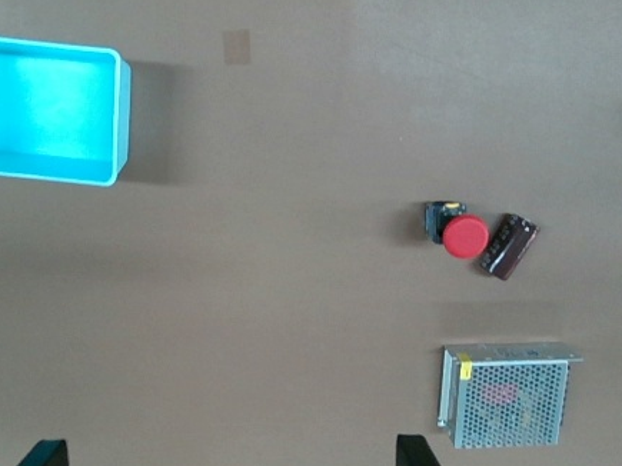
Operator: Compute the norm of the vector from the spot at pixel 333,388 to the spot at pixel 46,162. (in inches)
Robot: 14.3
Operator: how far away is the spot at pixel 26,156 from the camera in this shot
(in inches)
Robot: 19.1
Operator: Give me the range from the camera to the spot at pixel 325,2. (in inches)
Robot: 19.4
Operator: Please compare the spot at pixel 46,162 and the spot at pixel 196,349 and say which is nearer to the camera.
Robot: spot at pixel 46,162
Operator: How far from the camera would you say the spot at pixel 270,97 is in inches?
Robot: 20.0
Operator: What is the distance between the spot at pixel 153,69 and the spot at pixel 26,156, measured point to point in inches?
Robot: 5.5
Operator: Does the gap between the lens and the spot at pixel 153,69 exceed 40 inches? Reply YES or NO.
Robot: NO
